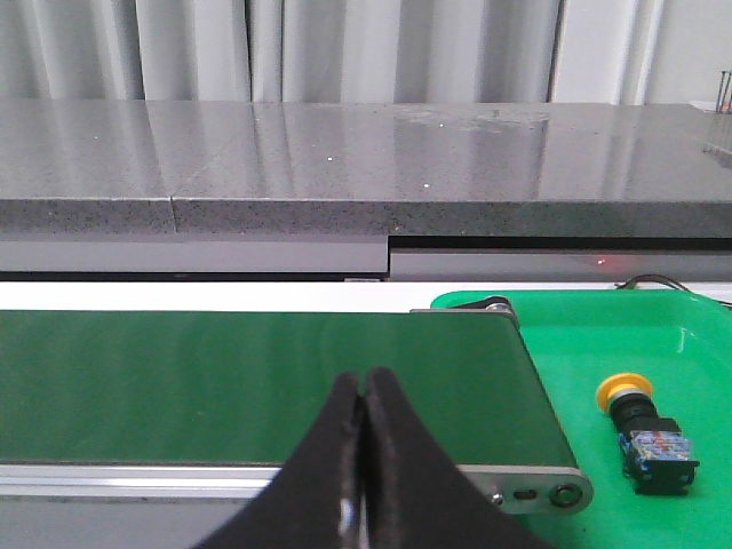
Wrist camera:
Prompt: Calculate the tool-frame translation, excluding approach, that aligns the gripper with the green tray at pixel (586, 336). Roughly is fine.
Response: Right 196 mm, down 172 mm.

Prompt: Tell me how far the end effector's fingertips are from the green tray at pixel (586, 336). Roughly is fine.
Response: ~442 mm.

